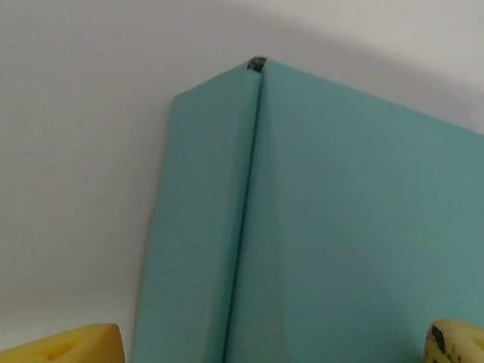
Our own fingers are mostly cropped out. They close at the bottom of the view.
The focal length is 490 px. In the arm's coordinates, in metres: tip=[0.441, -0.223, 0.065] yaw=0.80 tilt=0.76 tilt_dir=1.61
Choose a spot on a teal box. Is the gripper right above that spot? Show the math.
Teal box: at (367, 220)
Where the gripper would land: (276, 347)
Error right in the picture ≈ 0.022 m
Error up in the picture ≈ 0.024 m
Picture right, in the arm's axes = (cos(yaw), sin(yaw)) = (cos(0.80), sin(0.80)) = (0.697, 0.717)
Picture up, in the arm's axes = (-sin(yaw), cos(yaw)) = (-0.717, 0.697)
Move = error right · picture right + error up · picture up = 0.022 · (0.697, 0.717) + 0.024 · (-0.717, 0.697) = (-0.002, 0.033) m
Goal = tip + move = (0.441, -0.223) + (-0.002, 0.033) = (0.439, -0.190) m
Distance to move = √((-0.002)² + 0.033²) = 0.033 m
Lined up (within 0.02 m)? 0.033 ≥ 0.02, so no
